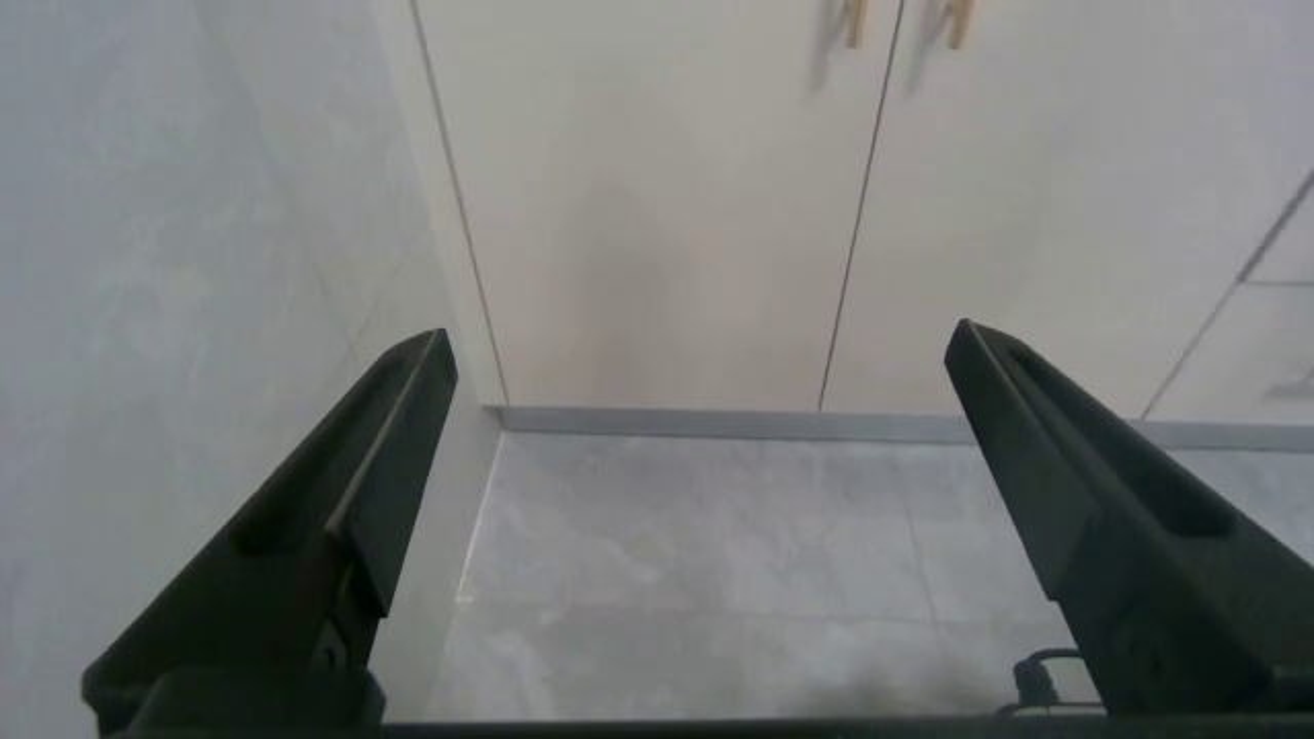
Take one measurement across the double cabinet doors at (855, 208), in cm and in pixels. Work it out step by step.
Actual size ≈ 79.2 cm
Endpoints: (462, 208), (1282, 208)
Size in the image = 1282 − 462 = 820 px
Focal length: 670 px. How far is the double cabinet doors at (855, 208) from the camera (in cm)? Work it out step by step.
Depth = focal length × actual size ÷ size in the image = 670 × 79.2 ÷ 820 = 64.7 cm
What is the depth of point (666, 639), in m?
0.75
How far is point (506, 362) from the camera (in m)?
0.81
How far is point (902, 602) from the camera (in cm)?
77.6
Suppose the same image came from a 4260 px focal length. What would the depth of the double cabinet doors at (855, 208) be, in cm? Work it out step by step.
Depth = focal length × actual size ÷ size in the image = 4260 × 79.2 ÷ 820 = 411.5 cm
